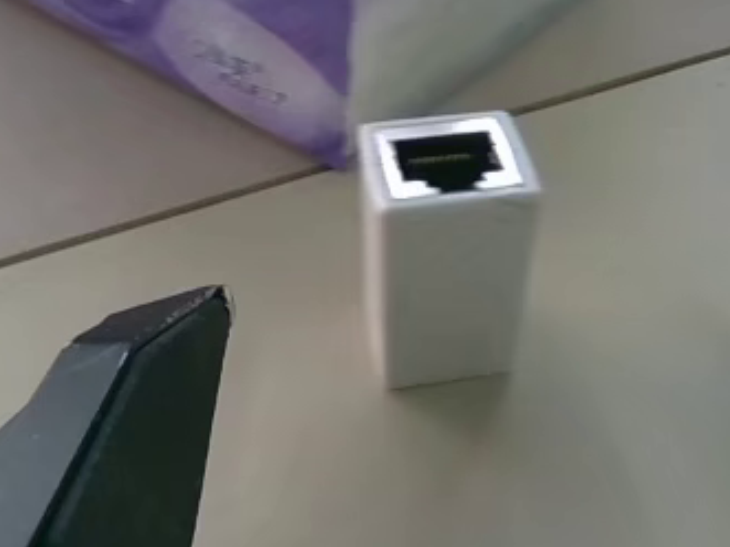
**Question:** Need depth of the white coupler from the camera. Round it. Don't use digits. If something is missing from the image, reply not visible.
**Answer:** eleven centimetres

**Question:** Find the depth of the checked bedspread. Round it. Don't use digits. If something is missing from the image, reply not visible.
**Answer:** not visible

